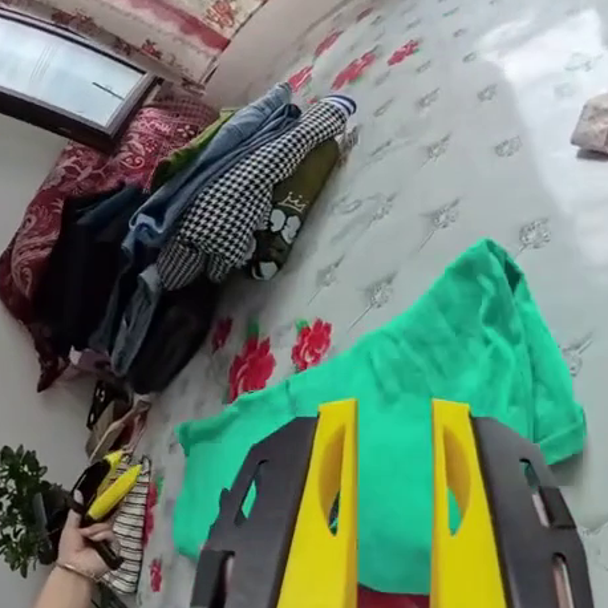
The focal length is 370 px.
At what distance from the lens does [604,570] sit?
0.476 ft

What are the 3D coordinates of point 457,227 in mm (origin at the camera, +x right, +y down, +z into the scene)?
(164, -91, 394)

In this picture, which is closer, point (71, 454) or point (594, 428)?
point (594, 428)

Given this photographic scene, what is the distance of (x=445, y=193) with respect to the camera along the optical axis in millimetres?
432

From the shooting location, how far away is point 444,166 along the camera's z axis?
458 millimetres

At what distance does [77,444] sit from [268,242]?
1.30 metres

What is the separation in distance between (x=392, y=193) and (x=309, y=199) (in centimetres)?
19.0

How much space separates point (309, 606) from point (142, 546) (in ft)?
3.16

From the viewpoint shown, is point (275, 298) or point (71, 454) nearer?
point (275, 298)

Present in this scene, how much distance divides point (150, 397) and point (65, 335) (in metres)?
0.30

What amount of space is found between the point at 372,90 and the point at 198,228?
1.554ft

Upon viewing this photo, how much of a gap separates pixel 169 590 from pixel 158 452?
33.2 cm

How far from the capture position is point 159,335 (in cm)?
85.1

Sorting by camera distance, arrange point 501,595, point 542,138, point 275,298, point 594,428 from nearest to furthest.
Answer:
point 501,595 → point 594,428 → point 542,138 → point 275,298

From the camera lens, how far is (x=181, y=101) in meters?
1.63

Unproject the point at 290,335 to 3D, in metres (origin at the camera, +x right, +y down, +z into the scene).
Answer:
(-0.021, 0.046, 0.560)

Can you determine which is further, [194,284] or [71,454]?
[71,454]

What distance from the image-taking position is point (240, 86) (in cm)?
160.8

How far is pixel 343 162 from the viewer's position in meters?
0.67

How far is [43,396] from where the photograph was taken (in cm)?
135.3

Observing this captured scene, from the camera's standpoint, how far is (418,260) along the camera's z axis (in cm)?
41.6

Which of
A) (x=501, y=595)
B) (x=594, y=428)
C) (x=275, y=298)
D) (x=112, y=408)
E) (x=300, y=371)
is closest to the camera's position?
(x=501, y=595)

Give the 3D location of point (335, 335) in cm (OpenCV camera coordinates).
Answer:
(3.9, 3.9, 47.5)
